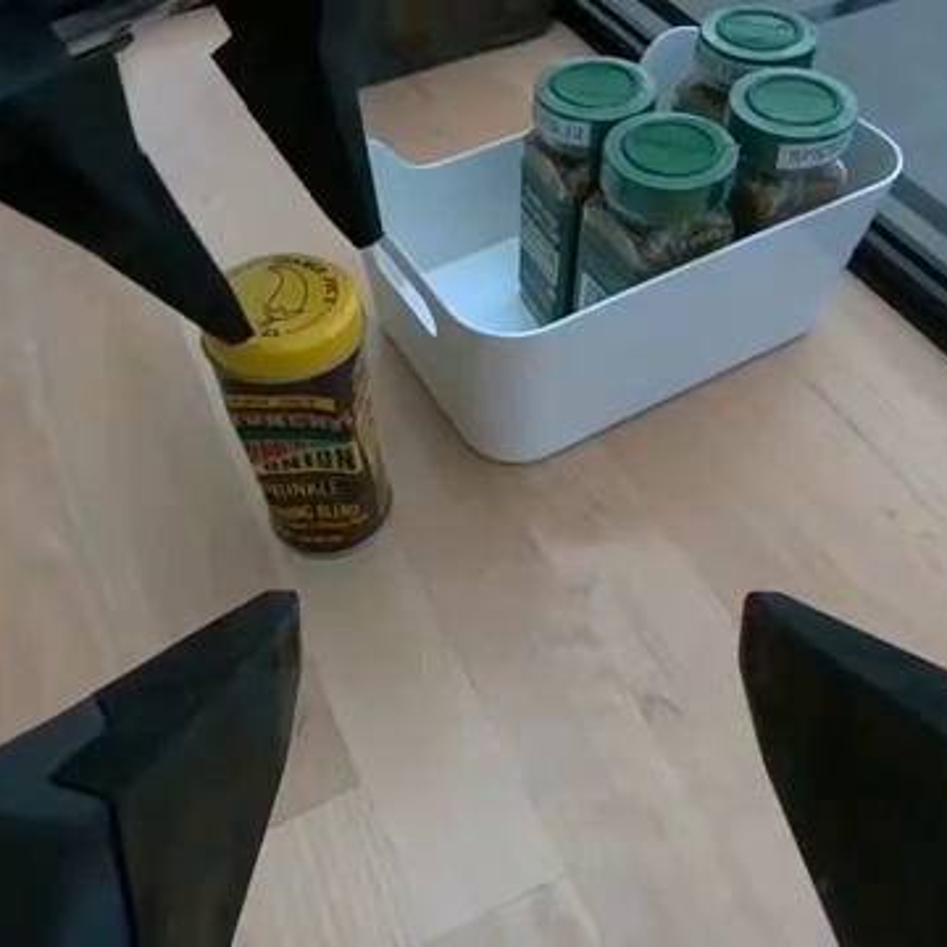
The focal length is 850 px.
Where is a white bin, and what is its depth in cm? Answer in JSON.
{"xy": [532, 385], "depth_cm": 30.2}
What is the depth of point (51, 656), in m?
0.31
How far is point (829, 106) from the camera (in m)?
0.29
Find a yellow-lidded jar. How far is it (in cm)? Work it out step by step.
Location: (293, 377)
Endpoints: (231, 415), (366, 393)
Size in the image = √((366 − 231)² + (415 − 393)²) = 137 px
Actual size ≈ 4.3 cm
Distance from the camera = focal length × actual size ÷ size in the image = 850 × 4.3 ÷ 137 = 26.7 cm
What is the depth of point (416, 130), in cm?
49.9
